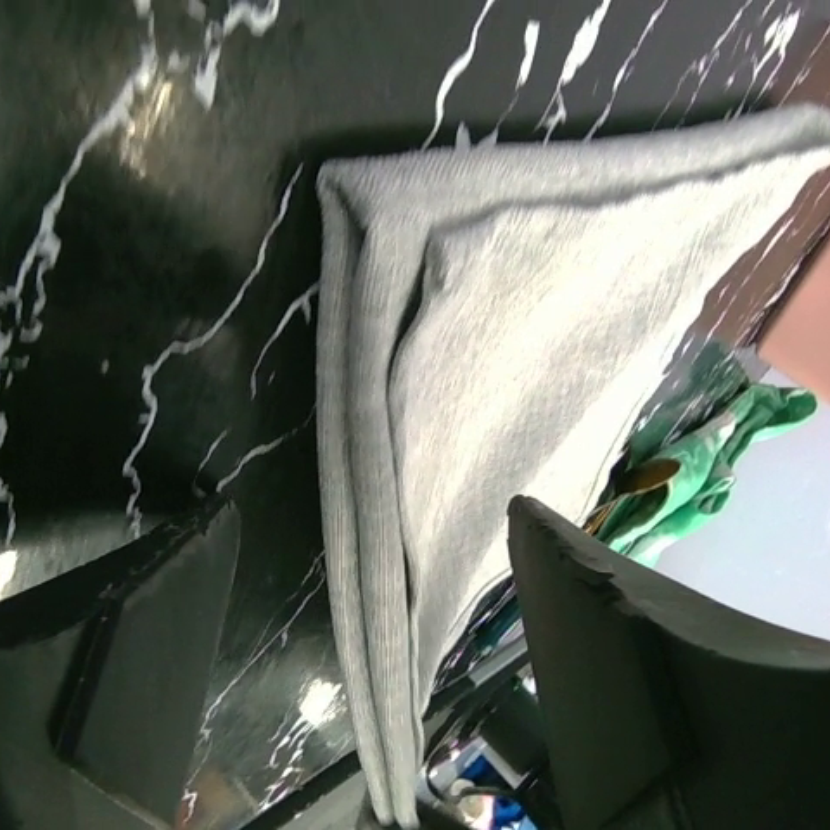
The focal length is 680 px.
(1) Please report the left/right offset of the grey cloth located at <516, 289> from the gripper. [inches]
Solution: Lining my fingers up with the grey cloth located at <516, 289> takes a sideways move of 1.4 inches to the right.
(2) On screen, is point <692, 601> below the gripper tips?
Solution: Yes.
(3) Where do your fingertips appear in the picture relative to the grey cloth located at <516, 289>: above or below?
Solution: The fingertips appear below the grey cloth located at <516, 289> in the picture.
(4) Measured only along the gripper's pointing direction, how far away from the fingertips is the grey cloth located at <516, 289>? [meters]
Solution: In the pointing direction, the distance still to close between the jaws and the grey cloth located at <516, 289> is 0.049 meters.
